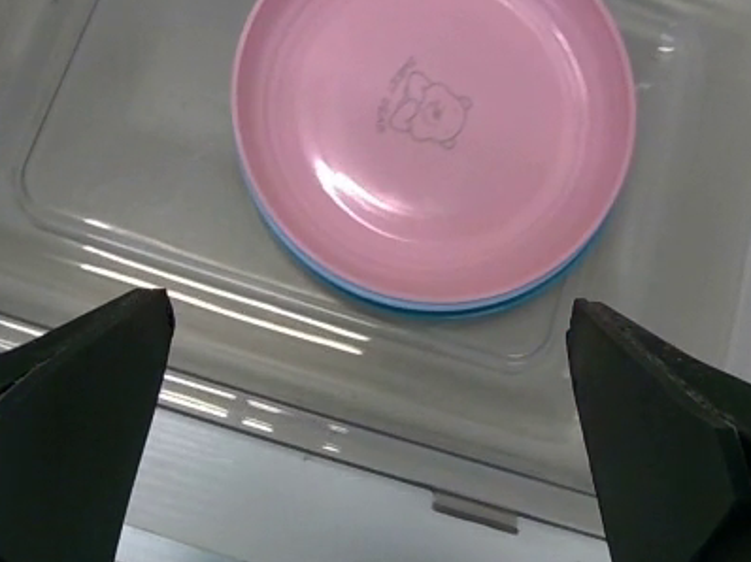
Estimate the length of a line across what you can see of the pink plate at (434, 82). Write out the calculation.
Physical span ≈ 19.4 cm
Edge pixels: (233, 106), (634, 106)
Span in pixels = 634 − 233 = 401 px
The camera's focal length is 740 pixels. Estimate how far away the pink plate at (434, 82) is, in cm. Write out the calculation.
Distance = focal length × physical span ÷ span in pixels = 740 × 19.4 ÷ 401 = 35.8 cm
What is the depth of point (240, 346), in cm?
37.1
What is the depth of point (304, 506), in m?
0.360
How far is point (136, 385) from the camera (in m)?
0.132
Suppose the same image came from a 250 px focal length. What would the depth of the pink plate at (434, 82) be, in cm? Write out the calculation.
Distance = focal length × physical span ÷ span in pixels = 250 × 19.4 ÷ 401 = 12.1 cm
